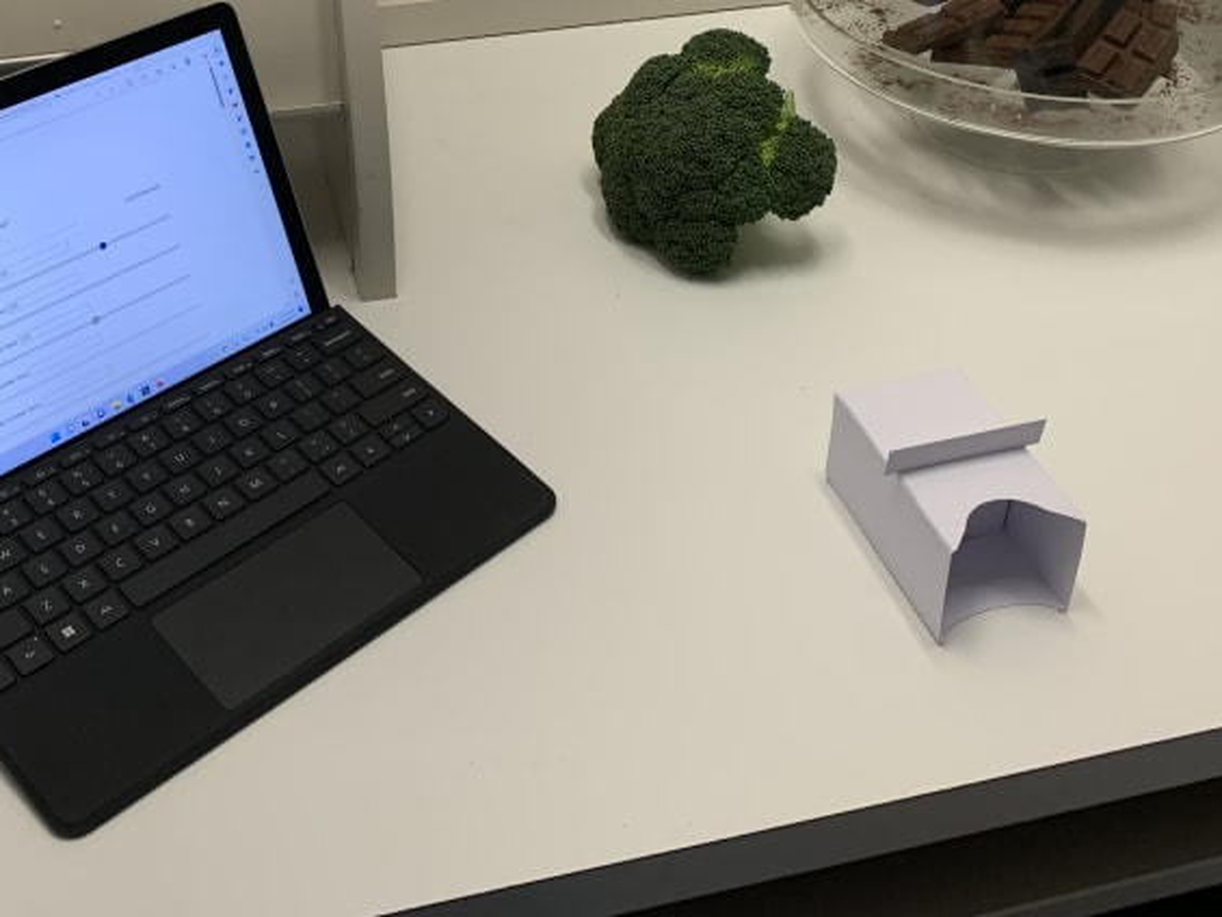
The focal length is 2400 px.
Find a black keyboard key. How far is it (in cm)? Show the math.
Pixel: (219, 539)
Edges: (124, 593), (325, 479)
Span in pixels = √((325 − 124)² + (593 − 479)²) = 231 px
True span ≈ 8.8 cm
Depth = focal length × true span / span in pixels = 2400 × 8.8 / 231 = 91.4 cm
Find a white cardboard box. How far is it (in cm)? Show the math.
Pixel: (954, 498)
Edges: (848, 392), (1060, 608)
Span in pixels = √((1060 − 848)² + (608 − 392)²) = 303 px
True span ≈ 11.6 cm
Depth = focal length × true span / span in pixels = 2400 × 11.6 / 303 = 91.9 cm
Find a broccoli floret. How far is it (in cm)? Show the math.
Pixel: (706, 152)
Edges: (613, 223), (788, 94)
Span in pixels = √((788 − 613)² + (223 − 94)²) = 217 px
True span ≈ 9.8 cm
Depth = focal length × true span / span in pixels = 2400 × 9.8 / 217 = 108.4 cm
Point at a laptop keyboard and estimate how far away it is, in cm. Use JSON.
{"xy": [148, 500], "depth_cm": 93.7}
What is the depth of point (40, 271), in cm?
95.2
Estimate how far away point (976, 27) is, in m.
1.14
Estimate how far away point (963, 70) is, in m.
1.14
